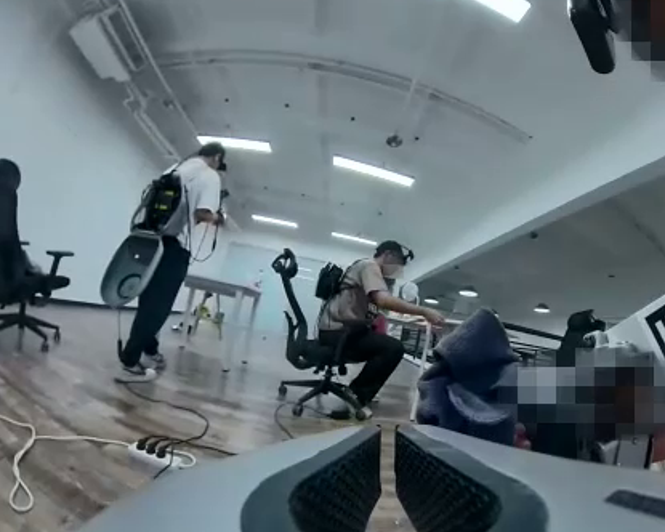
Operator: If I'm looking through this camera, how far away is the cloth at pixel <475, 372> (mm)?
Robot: ~134 millimeters.
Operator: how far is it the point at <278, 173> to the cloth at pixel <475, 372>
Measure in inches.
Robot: ~209.8 inches.
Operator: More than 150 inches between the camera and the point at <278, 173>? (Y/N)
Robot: Y.
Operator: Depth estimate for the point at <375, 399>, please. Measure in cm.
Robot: ~184.8 centimeters.
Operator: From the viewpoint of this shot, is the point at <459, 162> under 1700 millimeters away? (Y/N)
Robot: N.
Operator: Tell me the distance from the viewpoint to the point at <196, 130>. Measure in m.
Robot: ~4.166 meters.
